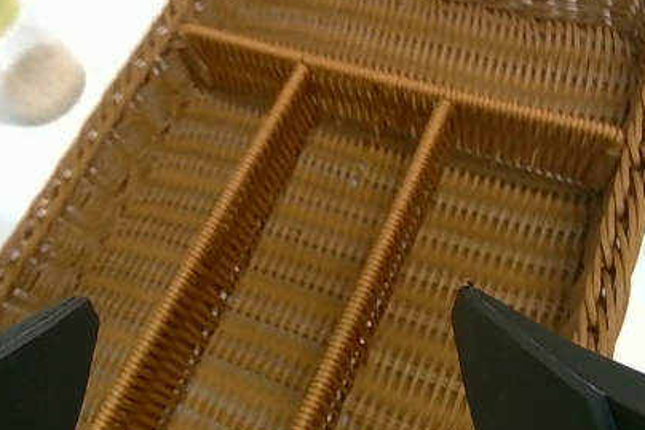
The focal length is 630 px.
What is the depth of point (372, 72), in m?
0.339
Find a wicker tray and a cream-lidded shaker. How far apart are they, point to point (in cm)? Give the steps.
Wicker tray: pixel (383, 104), depth ~ 35.3 cm
Cream-lidded shaker: pixel (37, 80), depth ~ 42.7 cm
Gap across the image ~ 22.8 cm
Depth gap = 42.7 - 35.3 = 7.4 cm
Straight-line distance = sqrt(gap across the image**2 + depth gap**2) = sqrt(22.8**2 + 7.4**2) = 24.0 cm
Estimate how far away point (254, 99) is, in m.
0.410
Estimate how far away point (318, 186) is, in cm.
37.5
